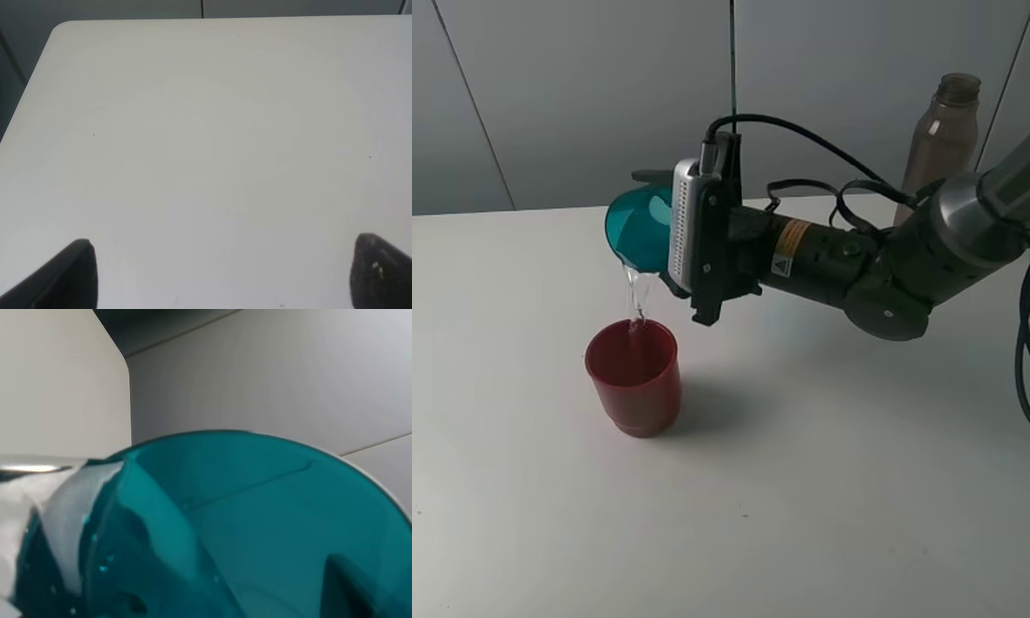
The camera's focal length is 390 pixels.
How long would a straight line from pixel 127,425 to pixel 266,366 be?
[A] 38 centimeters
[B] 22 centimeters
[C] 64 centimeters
B
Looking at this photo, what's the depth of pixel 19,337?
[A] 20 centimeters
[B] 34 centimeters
B
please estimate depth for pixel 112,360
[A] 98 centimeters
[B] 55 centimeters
B
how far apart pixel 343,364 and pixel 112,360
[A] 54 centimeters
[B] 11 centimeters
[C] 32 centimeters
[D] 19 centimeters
C
